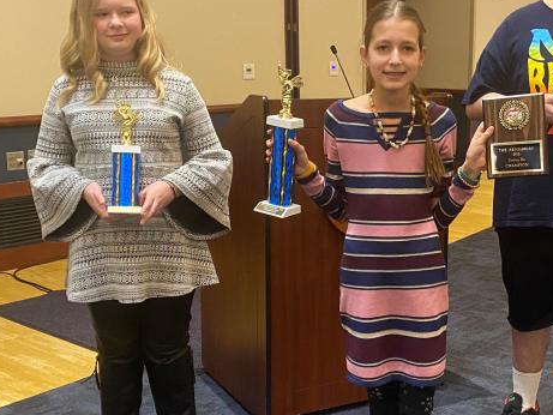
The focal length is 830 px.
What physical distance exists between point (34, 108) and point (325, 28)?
2.45 m

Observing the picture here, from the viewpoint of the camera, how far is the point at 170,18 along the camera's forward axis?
17.8 ft

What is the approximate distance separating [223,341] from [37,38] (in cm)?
256

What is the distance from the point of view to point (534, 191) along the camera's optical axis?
2203 millimetres

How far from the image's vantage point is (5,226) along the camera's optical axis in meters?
4.84

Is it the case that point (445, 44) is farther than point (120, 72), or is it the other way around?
point (445, 44)

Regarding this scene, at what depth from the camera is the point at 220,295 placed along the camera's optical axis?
3.01 metres

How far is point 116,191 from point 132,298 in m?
0.32

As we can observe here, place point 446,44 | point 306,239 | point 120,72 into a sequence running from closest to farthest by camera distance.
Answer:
point 120,72
point 306,239
point 446,44

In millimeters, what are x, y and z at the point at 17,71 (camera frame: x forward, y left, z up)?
(4794, 1408, 749)

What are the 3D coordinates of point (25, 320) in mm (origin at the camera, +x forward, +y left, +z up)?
(3959, 1129, -518)

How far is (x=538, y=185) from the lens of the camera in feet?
7.21

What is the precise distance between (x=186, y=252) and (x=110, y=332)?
29 centimetres

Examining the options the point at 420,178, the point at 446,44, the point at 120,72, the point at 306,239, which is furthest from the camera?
the point at 446,44

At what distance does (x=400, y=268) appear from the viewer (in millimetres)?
1741

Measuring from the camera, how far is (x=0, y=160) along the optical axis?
480 centimetres

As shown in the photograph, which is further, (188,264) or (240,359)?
(240,359)

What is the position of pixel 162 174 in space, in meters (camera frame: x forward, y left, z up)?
(2.10, 0.28, 0.08)

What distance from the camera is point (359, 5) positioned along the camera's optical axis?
6.66m

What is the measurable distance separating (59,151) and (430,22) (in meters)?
6.74

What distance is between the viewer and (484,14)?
8.12 meters

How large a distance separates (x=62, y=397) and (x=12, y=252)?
6.57ft
